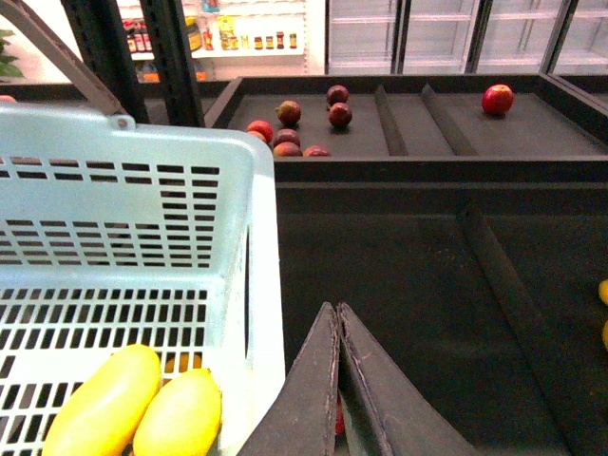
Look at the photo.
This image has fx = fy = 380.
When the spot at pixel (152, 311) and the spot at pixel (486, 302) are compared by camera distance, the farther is the spot at pixel (486, 302).
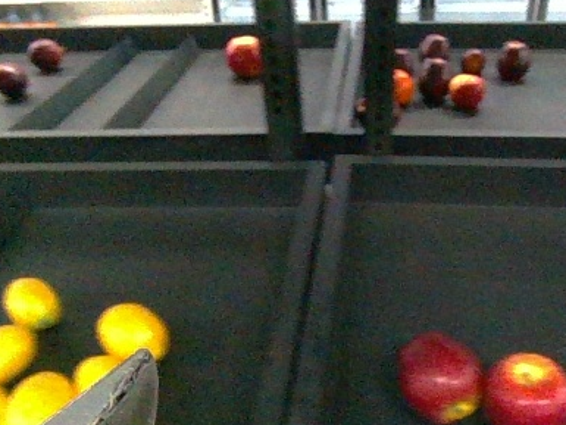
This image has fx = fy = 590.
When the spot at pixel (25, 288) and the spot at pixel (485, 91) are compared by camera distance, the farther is the spot at pixel (485, 91).
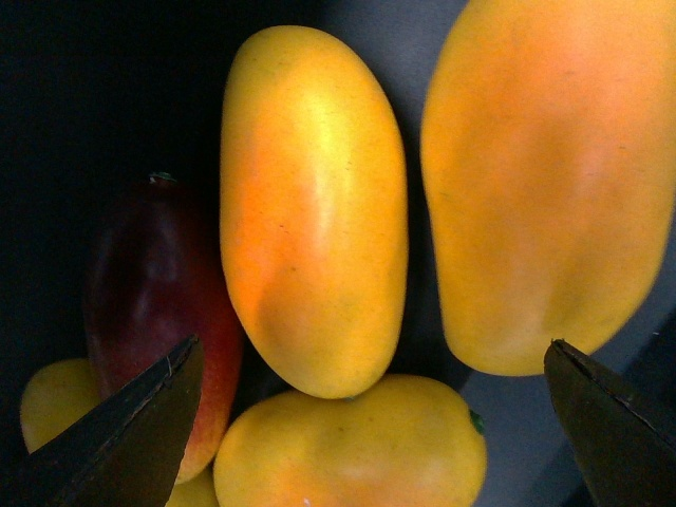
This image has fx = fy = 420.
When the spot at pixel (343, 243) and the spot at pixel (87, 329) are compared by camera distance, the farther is the spot at pixel (87, 329).
